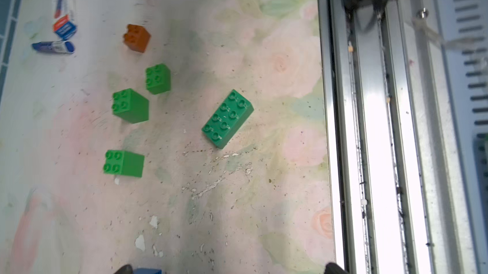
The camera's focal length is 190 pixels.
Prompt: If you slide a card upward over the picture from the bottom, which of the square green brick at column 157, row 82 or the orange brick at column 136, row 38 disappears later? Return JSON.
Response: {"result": "the orange brick"}

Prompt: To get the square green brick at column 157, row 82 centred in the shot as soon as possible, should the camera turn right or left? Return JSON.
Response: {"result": "left"}

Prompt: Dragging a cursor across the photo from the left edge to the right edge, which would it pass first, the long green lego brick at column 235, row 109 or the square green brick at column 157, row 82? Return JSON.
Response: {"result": "the square green brick"}

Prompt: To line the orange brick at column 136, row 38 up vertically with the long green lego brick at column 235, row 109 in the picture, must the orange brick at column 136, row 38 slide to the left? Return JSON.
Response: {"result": "no"}

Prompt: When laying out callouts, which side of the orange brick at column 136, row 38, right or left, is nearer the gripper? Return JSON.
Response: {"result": "right"}

